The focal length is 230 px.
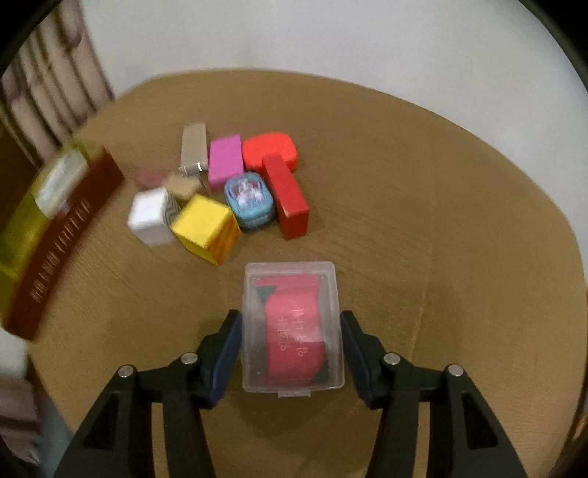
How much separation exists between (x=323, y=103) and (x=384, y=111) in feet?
0.267

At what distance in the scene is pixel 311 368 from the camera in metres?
0.098

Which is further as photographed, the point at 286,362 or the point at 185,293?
the point at 185,293

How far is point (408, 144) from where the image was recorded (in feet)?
0.661

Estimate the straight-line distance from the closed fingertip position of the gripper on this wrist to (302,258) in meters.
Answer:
0.035

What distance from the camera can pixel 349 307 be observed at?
0.126 meters

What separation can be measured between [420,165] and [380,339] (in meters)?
0.171

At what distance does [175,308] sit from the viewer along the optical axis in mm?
127

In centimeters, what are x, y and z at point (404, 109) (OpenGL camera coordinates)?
(16.2, 19.9, -24.3)

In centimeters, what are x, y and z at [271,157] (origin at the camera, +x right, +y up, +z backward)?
(-1.3, 7.0, -16.1)

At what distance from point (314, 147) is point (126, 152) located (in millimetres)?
234

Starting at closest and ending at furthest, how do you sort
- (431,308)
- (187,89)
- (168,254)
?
(431,308) → (168,254) → (187,89)

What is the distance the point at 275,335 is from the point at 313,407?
4.8cm

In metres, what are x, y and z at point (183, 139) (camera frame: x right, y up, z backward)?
(-0.112, 0.118, -0.201)

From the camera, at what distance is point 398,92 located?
0.279m

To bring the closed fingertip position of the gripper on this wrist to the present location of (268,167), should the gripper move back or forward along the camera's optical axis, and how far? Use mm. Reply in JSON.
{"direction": "forward", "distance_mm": 25}

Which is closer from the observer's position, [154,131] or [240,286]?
[240,286]

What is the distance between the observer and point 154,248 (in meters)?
0.149

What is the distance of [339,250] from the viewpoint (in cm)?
14.3

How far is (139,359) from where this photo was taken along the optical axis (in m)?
0.110

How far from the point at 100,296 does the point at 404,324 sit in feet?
0.705

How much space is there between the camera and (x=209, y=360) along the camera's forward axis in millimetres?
74

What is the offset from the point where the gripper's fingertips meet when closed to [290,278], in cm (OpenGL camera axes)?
(-0.1, 2.2, 1.1)

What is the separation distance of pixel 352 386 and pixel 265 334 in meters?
0.058

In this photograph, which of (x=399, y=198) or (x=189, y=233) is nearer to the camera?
(x=189, y=233)

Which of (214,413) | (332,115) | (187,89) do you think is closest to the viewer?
(214,413)

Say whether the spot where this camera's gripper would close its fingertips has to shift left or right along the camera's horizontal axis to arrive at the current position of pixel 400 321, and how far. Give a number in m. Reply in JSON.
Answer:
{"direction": "right", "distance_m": 0.066}
